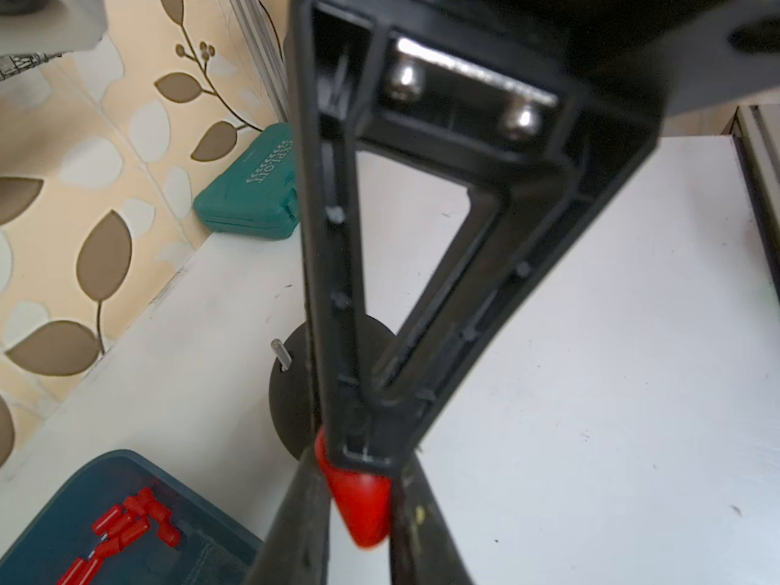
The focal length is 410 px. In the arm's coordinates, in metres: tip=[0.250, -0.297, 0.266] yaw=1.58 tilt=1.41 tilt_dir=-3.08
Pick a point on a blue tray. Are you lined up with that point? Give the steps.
Blue tray: at (196, 571)
Going straight down, the gripper lands at: (361, 466)
Error right in the picture ≈ -0.209 m
Error up in the picture ≈ 0.065 m, after correcting for the viewing angle (in raw pixels, the point is below the landing spot)
Picture right, in the arm's axes = (cos(yaw), sin(yaw)) = (cos(1.58), sin(1.58)) = (-0.009, 1.000)
Picture up, in the arm's axes = (-sin(yaw), cos(yaw)) = (-1.000, -0.009)
Move = error right × picture right + error up × picture up = -0.209 × (-0.009, 1.000) + 0.065 × (-1.000, -0.009) = (-0.063, -0.210) m
Target = tip + move = (0.250, -0.297) + (-0.063, -0.210) = (0.187, -0.507) m
Length of the move = √((-0.063)² + (-0.210)²) = 0.219 m
Lined up (within 0.02 m)? 0.219 ≥ 0.02, so no
